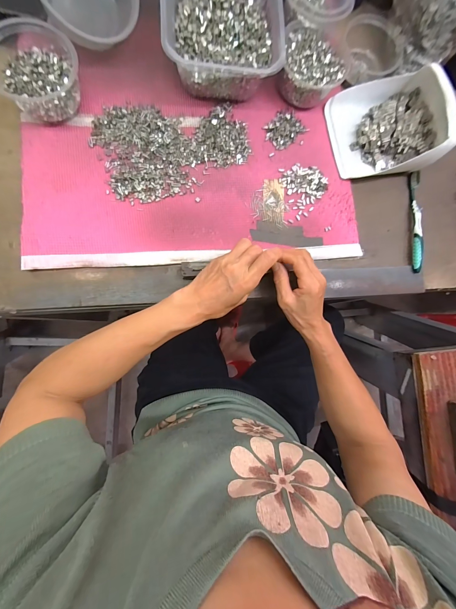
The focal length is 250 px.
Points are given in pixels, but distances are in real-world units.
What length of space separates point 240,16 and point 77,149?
1.053ft

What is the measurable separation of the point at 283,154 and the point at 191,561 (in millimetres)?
516

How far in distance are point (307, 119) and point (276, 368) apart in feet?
1.733

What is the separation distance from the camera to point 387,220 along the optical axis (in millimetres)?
453

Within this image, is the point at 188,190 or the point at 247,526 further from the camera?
the point at 188,190

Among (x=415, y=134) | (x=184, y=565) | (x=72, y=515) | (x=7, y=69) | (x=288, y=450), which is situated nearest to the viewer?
(x=184, y=565)

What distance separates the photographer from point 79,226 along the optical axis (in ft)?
1.235

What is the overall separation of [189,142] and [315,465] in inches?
19.06

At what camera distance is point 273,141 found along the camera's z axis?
0.424 meters

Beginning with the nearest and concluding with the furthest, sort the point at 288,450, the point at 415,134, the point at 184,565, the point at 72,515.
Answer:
the point at 184,565 → the point at 72,515 → the point at 288,450 → the point at 415,134

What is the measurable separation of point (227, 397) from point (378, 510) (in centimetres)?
24.7

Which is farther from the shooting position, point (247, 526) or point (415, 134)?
point (415, 134)

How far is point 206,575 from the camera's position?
16.2cm

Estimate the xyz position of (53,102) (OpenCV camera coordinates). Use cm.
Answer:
(-25.0, -29.0, 36.1)

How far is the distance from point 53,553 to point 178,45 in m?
0.594

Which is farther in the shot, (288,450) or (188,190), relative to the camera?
(188,190)

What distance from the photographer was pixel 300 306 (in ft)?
1.154

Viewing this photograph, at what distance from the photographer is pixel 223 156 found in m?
0.408

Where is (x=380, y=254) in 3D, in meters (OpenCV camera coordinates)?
(0.270, -0.088, 0.445)

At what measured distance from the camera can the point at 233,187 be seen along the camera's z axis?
41.1 centimetres

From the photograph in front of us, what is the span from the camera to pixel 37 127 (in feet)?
1.243

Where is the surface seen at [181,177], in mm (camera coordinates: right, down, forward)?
(-73, -202, 399)

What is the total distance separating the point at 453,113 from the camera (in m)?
0.383
